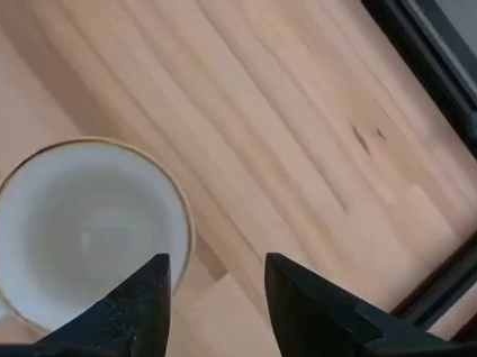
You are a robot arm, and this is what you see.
tool tip to the pale mug, distance please
(in centimetres) Return JSON.
Answer:
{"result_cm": 18.2}
